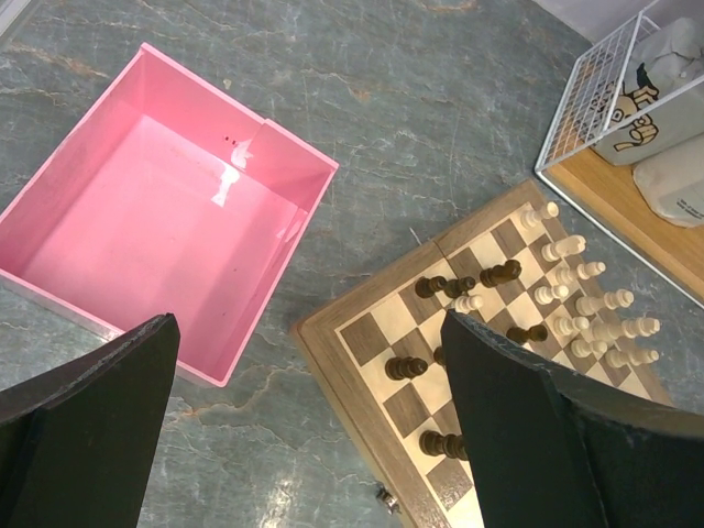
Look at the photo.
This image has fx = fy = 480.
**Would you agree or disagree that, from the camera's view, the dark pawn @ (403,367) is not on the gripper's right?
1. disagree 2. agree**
1

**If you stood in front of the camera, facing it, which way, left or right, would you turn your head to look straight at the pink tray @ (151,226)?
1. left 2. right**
2

